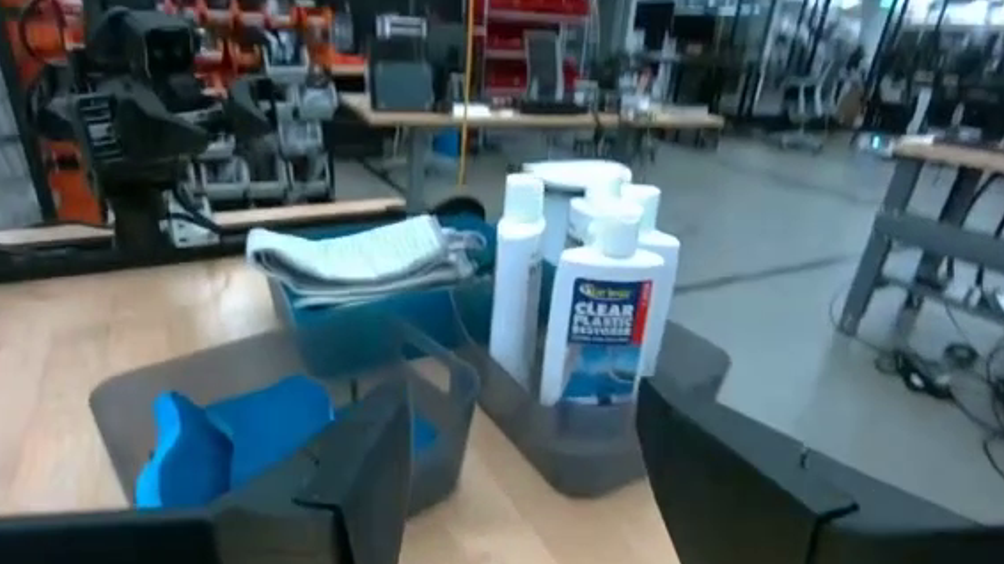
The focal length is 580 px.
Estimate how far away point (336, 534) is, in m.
0.062
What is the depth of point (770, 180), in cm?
508.0
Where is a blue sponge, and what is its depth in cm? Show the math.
Location: (183, 481)
Edges: (157, 449), (228, 465)
Apparent size = √((228 − 157)² + (465 − 449)²) = 73 px
Actual size ≈ 3.9 cm
Distance from the camera = focal length × actual size ÷ apparent size = 580 × 3.9 ÷ 73 = 31.0 cm
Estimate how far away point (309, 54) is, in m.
2.204
